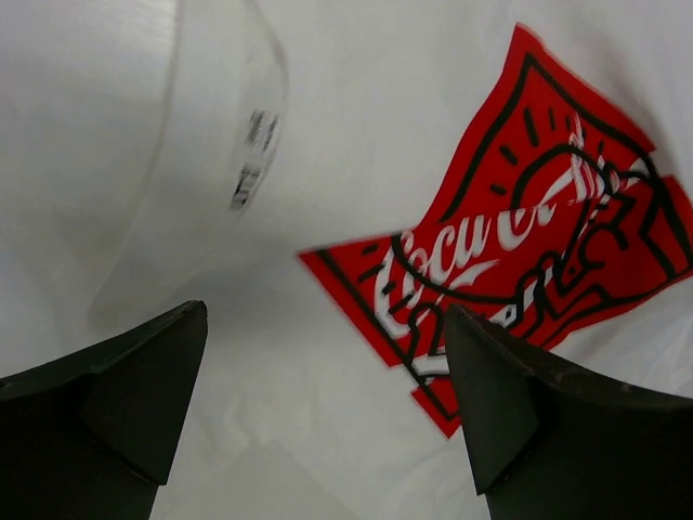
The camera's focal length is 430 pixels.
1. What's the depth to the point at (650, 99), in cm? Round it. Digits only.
29
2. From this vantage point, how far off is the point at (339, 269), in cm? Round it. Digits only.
26
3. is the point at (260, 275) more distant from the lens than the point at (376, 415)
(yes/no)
No.
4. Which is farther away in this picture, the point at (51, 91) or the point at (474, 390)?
point at (51, 91)
